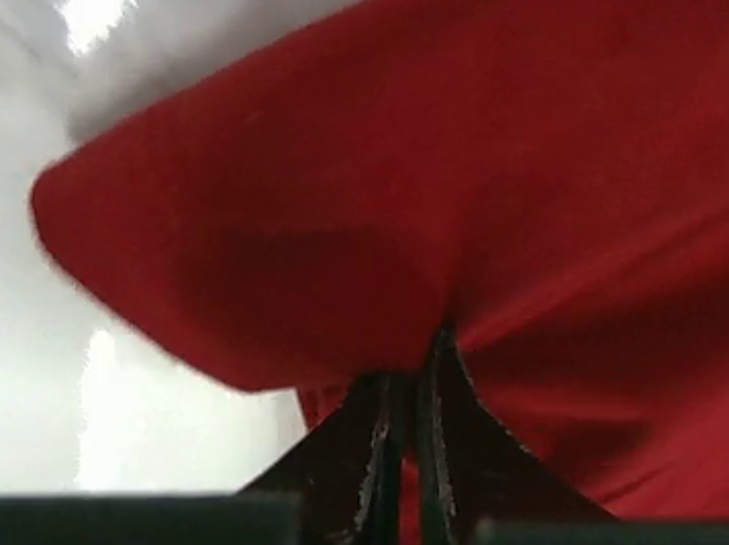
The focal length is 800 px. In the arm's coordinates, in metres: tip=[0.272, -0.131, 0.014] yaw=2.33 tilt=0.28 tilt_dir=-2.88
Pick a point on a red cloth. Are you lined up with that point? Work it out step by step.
Red cloth: pixel (709, 150)
Spot straight below the gripper: (410, 354)
Error right in the picture: about 0.048 m
Error up in the picture: about 0.042 m
Picture right, in the arm's axes = (cos(yaw), sin(yaw)) = (cos(2.33), sin(2.33)) = (-0.688, 0.725)
Picture up, in the arm's axes = (-sin(yaw), cos(yaw)) = (-0.725, -0.688)
Move = error right * picture right + error up * picture up = 0.048 * (-0.688, 0.725) + 0.042 * (-0.725, -0.688) = (-0.063, 0.006) m
Target = tip + move = (0.272, -0.131) + (-0.063, 0.006) = (0.209, -0.125) m
Length of the move = sqrt((-0.063)^2 + 0.006^2) = 0.063 m
Lined up (within 0.02 m)? 0.063 >= 0.02, so no
